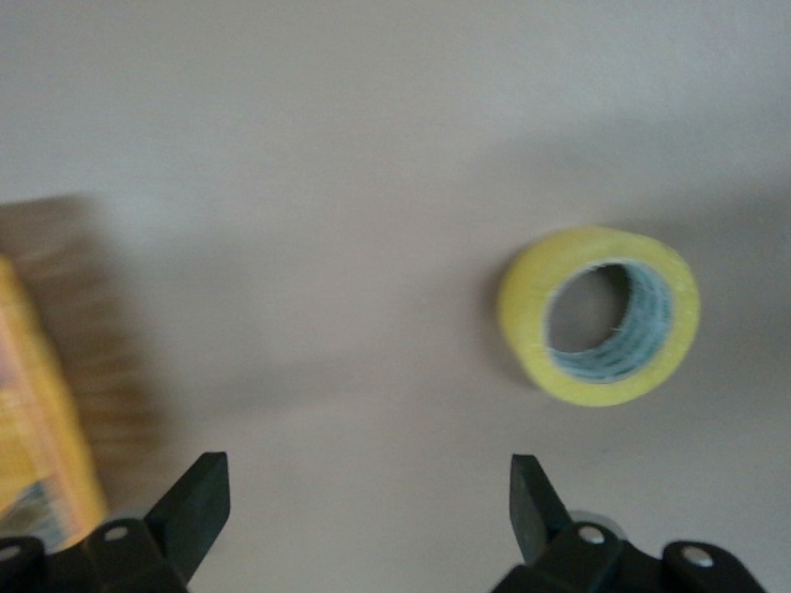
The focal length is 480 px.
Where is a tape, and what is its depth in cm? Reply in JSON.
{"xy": [611, 373], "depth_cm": 30.7}
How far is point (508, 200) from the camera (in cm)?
31.2
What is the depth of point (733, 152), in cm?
30.6
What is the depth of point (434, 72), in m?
0.291
